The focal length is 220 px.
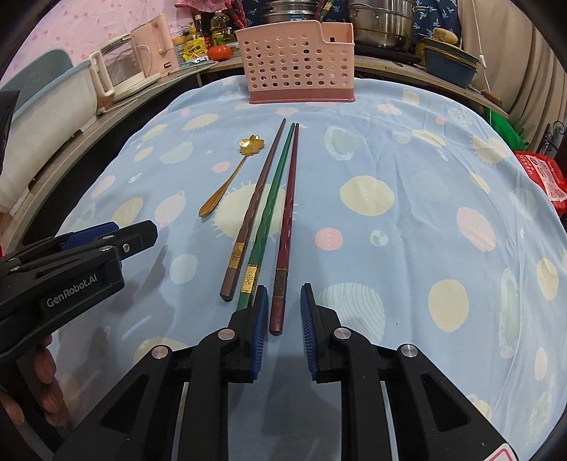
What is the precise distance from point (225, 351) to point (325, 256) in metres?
0.092

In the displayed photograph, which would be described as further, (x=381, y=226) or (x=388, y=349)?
(x=381, y=226)

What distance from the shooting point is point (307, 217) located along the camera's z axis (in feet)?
0.538

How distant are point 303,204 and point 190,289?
10.6cm

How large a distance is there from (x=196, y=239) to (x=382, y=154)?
0.197m

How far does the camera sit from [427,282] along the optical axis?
12.1 cm

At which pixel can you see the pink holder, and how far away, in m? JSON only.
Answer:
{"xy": [298, 64], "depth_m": 0.265}

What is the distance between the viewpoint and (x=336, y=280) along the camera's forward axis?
0.133 metres

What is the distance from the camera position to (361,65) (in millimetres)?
471

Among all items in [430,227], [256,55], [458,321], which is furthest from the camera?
[256,55]

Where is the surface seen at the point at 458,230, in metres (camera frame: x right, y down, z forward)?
(0.143, -0.006, 0.139)

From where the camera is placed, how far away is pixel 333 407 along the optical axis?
88 mm

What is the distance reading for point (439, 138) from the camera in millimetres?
222

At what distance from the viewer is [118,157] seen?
29.4cm

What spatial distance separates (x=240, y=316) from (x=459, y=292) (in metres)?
0.141

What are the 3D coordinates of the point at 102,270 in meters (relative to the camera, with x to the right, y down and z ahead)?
(-0.080, 0.014, 0.071)

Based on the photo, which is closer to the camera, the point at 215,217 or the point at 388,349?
the point at 388,349

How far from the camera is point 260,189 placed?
0.185 metres
